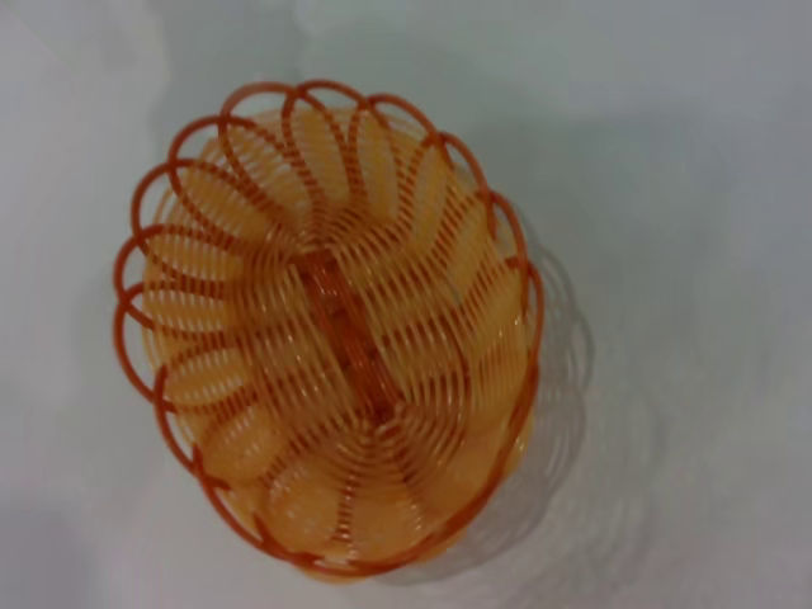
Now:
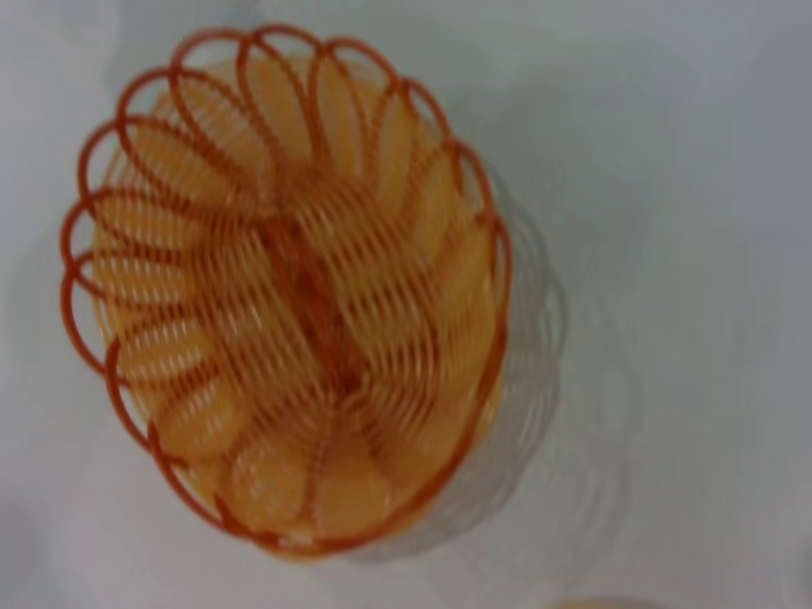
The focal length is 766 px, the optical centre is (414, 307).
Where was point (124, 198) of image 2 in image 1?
[173, 235]
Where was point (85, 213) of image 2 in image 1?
[137, 249]
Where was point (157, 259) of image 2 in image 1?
[202, 292]
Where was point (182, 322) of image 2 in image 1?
[223, 351]
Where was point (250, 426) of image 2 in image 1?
[286, 451]
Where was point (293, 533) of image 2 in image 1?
[328, 555]
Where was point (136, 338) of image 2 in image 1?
[181, 365]
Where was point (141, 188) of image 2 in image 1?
[188, 225]
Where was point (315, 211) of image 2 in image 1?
[351, 249]
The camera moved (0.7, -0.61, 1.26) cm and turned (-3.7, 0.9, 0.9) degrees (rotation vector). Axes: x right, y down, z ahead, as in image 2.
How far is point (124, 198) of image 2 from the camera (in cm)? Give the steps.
Same point in image 1: (173, 235)
Lens distortion: small
Corrected for the turn = (173, 235) rotated by (3.7, -0.9, -0.9) degrees = (156, 188)
Disparity in x = 156 - 124 = 32 px
Pixels from centre = 156 - 414 = -258 px
Depth = (focal length × move right - pixels from centre × move ahead) / disparity = (766 × 0.7 - (-258) × 1.26) / 32 = (536.2 - (-325.08)) / 32 = 861.28 / 32 = 26.9 cm
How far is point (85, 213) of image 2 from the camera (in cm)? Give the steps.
Same point in image 1: (137, 249)
Lens distortion: small
Corrected for the turn = (137, 249) rotated by (3.7, -0.9, -0.9) degrees = (120, 203)
Disparity in x = 120 - 85 = 35 px
Pixels from centre = 120 - 414 = -294 px
Depth = (focal length × move right - pixels from centre × move ahead) / disparity = (766 × 0.7 - (-294) × 1.26) / 35 = (536.2 - (-370.44)) / 35 = 906.64 / 35 = 25.9 cm
